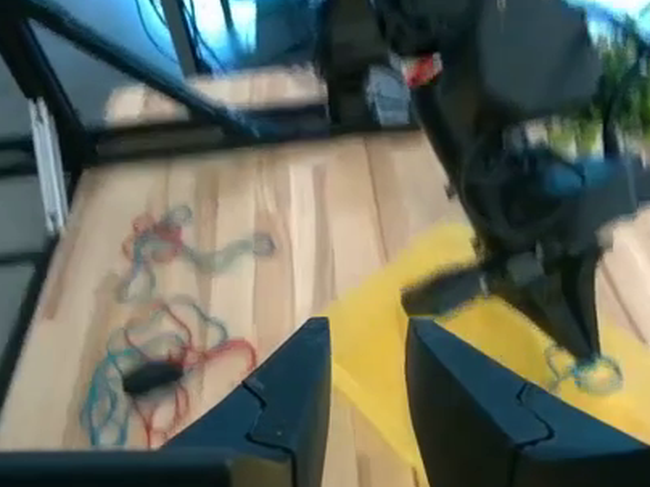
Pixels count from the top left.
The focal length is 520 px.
point (422, 243) distance from lens: 18.8 in.
camera range to point (345, 360): 18.7 in.
depth to point (131, 365): 19.4 in.
point (345, 360) distance from point (131, 365): 8.0 in.
